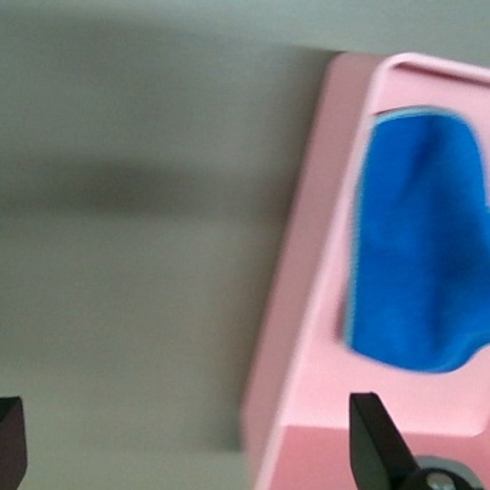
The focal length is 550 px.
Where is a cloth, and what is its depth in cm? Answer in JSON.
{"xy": [429, 242], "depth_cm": 38.8}
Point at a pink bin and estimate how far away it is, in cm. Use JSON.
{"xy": [294, 328], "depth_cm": 33.5}
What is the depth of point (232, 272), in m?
0.405
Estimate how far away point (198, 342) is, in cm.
42.4
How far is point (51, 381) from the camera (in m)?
0.421
